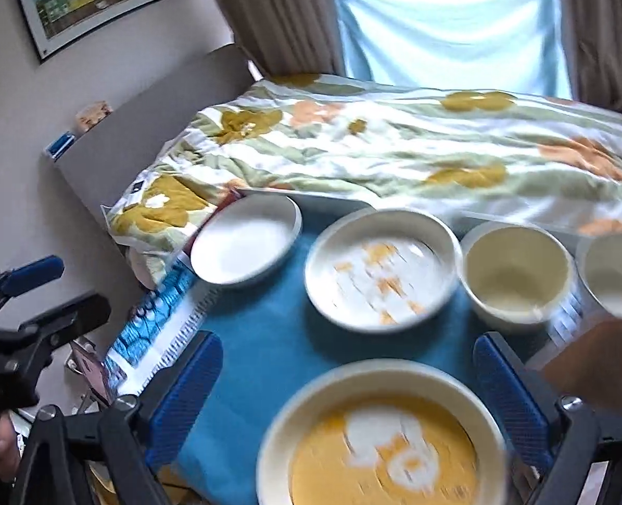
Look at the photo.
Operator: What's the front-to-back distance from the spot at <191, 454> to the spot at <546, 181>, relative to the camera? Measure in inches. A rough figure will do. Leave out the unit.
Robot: 10
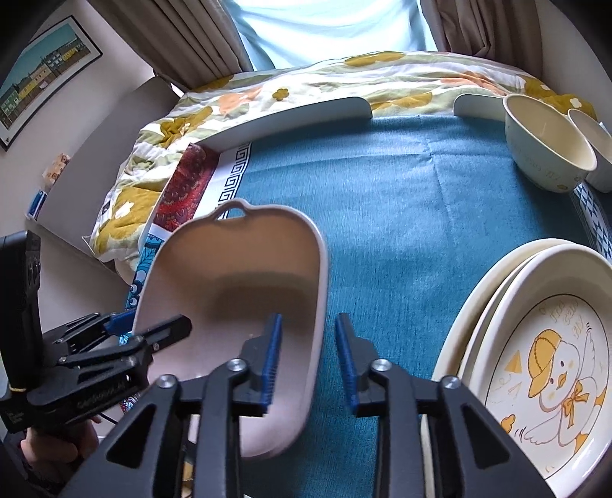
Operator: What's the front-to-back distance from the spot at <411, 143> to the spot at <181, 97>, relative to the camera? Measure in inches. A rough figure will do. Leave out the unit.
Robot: 33
